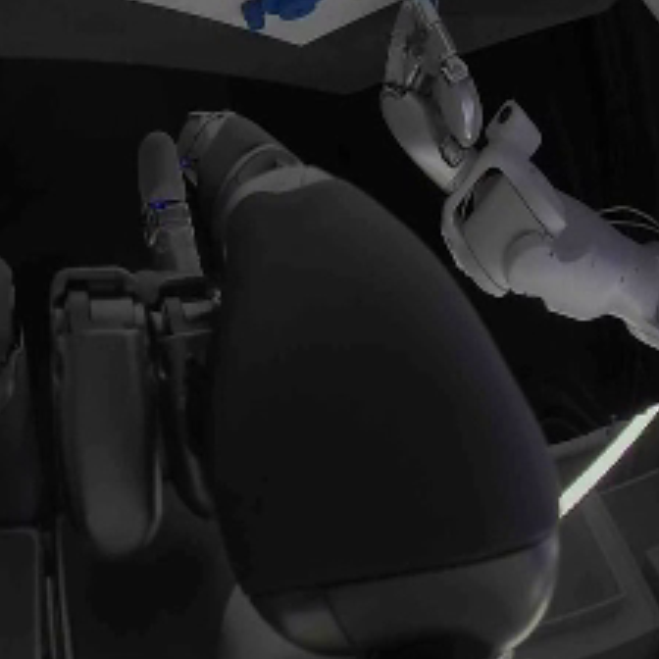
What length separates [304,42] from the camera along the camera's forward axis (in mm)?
440

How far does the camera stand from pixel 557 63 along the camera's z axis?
3.272 feet

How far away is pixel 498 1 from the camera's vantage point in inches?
17.96

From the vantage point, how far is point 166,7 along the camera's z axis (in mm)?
261

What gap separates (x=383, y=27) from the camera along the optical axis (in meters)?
0.47

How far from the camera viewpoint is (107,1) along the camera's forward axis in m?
0.22
